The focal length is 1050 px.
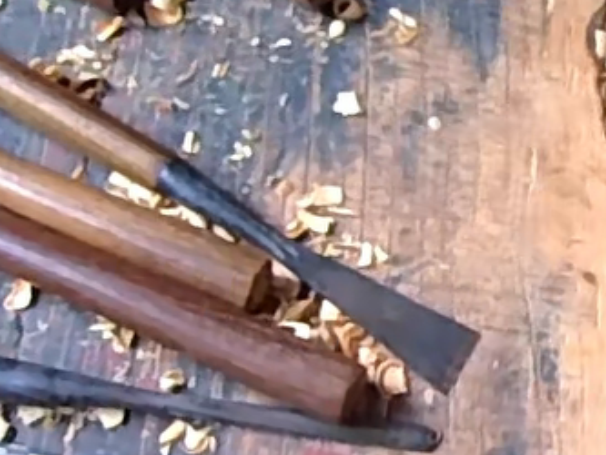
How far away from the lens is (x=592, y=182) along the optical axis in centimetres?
32.4

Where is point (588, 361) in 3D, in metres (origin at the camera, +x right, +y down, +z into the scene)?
(0.082, 0.039, 0.300)

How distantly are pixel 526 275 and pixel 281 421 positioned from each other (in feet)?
0.28

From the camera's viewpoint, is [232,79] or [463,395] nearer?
[463,395]

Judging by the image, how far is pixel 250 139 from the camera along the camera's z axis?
0.34 meters

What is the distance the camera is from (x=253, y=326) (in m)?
0.29

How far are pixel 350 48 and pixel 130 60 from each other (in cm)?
7.5

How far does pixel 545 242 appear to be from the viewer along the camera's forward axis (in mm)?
317

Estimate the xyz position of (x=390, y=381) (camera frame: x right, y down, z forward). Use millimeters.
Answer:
(25, 44, 302)

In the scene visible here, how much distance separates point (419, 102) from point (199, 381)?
0.378 ft

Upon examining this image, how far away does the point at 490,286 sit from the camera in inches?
12.32

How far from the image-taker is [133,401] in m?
0.30

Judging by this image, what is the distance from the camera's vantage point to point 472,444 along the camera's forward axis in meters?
0.29

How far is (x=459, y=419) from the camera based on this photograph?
0.970ft

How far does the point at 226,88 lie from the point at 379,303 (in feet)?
0.31

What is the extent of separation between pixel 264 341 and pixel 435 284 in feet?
0.19

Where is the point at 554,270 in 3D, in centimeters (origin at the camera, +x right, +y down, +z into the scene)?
(7.6, 1.3, 31.3)

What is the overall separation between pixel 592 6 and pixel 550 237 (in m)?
0.09

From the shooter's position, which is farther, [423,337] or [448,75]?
[448,75]

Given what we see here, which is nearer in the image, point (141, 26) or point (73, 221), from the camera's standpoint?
point (73, 221)

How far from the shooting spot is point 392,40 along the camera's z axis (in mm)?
357
